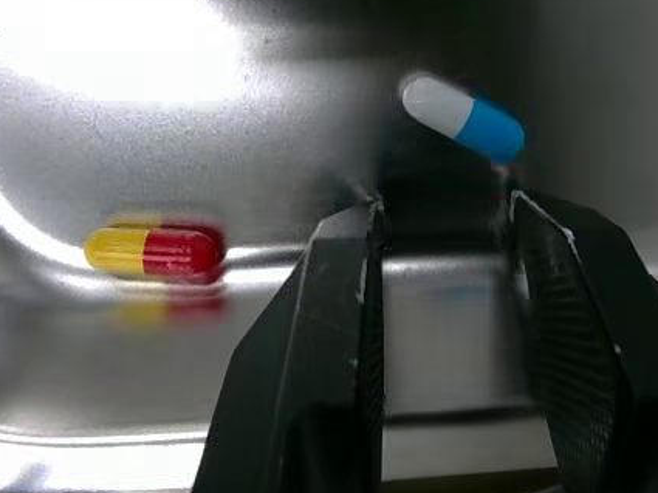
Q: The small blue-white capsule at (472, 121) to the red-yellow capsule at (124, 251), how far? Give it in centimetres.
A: 6 cm.
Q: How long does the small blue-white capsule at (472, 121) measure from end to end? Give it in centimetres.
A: 2 cm.
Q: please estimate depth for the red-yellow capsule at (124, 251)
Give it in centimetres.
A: 10 cm.
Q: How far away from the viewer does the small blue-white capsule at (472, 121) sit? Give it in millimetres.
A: 97 mm.
